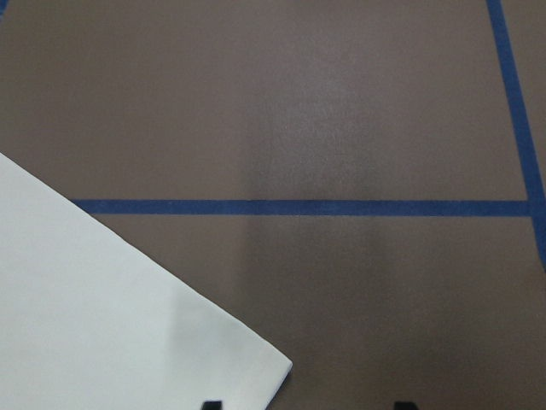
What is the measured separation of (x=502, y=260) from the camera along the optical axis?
8.56 inches

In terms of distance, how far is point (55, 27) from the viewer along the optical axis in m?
0.318

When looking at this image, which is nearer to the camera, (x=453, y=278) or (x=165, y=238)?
(x=453, y=278)

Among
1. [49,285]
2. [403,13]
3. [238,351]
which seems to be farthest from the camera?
[403,13]

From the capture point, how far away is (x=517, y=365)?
198 millimetres

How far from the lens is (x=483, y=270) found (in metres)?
0.217

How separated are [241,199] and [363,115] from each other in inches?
3.85

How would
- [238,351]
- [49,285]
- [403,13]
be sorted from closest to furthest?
[238,351] → [49,285] → [403,13]

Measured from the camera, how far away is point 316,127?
25.9cm

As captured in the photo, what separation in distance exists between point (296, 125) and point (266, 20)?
0.097 m

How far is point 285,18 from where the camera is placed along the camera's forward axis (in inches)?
11.70

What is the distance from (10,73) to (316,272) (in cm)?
28.0

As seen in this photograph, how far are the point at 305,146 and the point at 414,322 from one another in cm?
12.2

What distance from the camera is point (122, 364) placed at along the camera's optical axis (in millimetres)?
215

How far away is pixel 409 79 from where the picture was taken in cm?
26.6

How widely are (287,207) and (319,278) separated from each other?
47 millimetres

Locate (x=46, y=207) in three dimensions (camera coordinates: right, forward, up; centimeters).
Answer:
(-14.8, 25.6, -0.2)

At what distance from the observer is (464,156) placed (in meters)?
0.242

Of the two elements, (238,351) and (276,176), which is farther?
(276,176)

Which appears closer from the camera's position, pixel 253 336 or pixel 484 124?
pixel 253 336

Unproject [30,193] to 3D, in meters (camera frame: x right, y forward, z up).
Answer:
(-0.162, 0.262, 0.007)

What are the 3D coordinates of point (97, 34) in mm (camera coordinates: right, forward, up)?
(-139, 310, 133)
